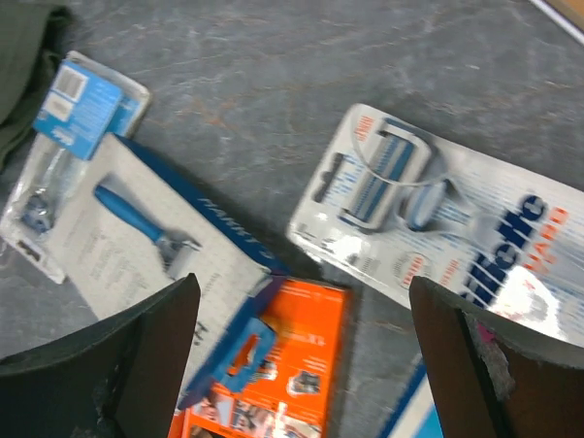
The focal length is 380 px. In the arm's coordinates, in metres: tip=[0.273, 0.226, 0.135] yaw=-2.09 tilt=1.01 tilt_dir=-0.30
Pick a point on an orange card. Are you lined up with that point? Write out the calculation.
Orange card: pixel (282, 380)
Where the gripper would land if lowered straight down: (357, 282)
Error right in the image ≈ -0.051 m
Error up in the image ≈ -0.065 m
Image right, in the arm's axes = (cos(yaw), sin(yaw)) = (cos(-2.09), sin(-2.09)) = (-0.496, -0.868)
Image up, in the arm's axes = (-sin(yaw), cos(yaw)) = (0.868, -0.496)
Move = error right · image right + error up · image up = -0.051 · (-0.496, -0.868) + (-0.065) · (0.868, -0.496) = (-0.031, 0.077) m
Goal = tip + move = (0.273, 0.226) + (-0.031, 0.077) = (0.242, 0.303) m
Length of the move = √((-0.031)² + 0.077²) = 0.083 m
Lined up (within 0.02 m)? 0.083 ≥ 0.02, so no
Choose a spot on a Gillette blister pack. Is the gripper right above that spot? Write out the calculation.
Gillette blister pack: pixel (456, 244)
Where the gripper would land if lowered straight down: (357, 282)
Error right in the image ≈ 0.060 m
Error up in the image ≈ 0.022 m
Image right, in the arm's axes = (cos(yaw), sin(yaw)) = (cos(-2.09), sin(-2.09)) = (-0.496, -0.868)
Image up, in the arm's axes = (-sin(yaw), cos(yaw)) = (0.868, -0.496)
Move = error right · image right + error up · image up = 0.060 · (-0.496, -0.868) + 0.022 · (0.868, -0.496) = (-0.011, -0.063) m
Goal = tip + move = (0.273, 0.226) + (-0.011, -0.063) = (0.262, 0.163) m
Length of the move = √((-0.011)² + (-0.063)²) = 0.064 m
Lined up (within 0.02 m)? 0.064 ≥ 0.02, so no
